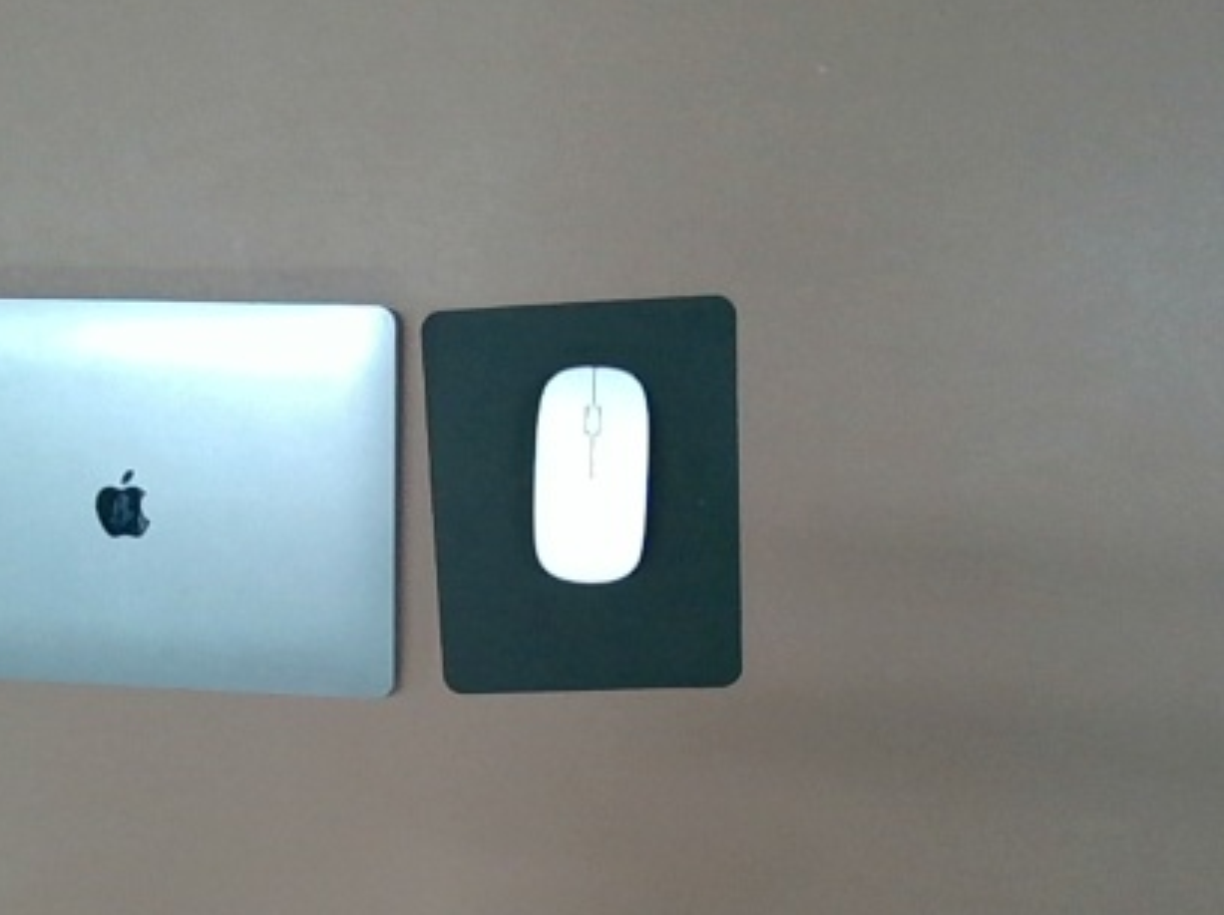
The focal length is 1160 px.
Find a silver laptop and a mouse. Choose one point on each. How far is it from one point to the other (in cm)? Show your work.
Silver laptop: pixel (121, 494), depth ≈ 63.2 cm
Mouse: pixel (591, 420), depth ≈ 59.5 cm
Difference in the image plane ≈ 25.6 cm
Depth difference = 63.2 - 59.5 = 3.7 cm
Distance = sqrt(difference in the image plane^2 + depth difference^2) = sqrt(25.6^2 + 3.7^2) = 25.9 cm
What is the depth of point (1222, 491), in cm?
59.7
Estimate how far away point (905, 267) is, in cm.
58.6
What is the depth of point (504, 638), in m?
0.64
